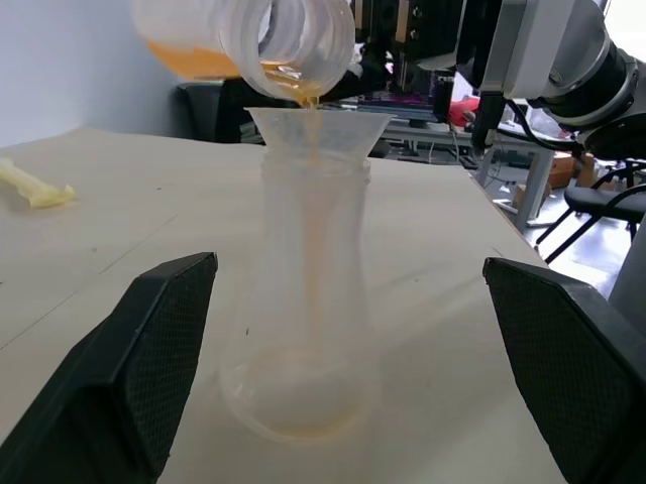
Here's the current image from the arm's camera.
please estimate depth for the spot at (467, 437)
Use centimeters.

around 19 cm

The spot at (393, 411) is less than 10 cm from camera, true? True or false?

false

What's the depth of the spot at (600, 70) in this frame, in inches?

around 10 in

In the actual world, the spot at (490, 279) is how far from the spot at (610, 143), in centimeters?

around 28 cm

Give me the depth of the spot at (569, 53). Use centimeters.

around 25 cm

